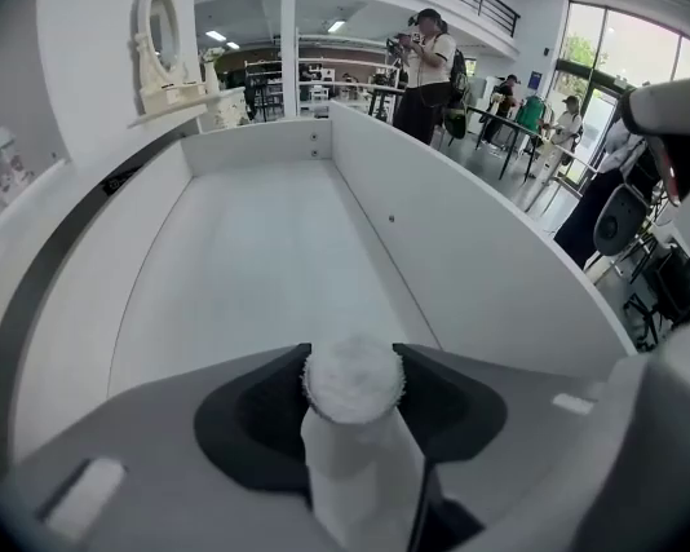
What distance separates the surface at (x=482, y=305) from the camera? 9.6 cm or so.
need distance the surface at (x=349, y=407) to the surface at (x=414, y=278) That's roughly 11.8 cm.
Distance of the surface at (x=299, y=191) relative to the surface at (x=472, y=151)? That's roughly 391.4 cm.
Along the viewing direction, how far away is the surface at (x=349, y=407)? Maybe 7.4 cm.
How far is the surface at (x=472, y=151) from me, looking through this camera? That's 267.2 cm.
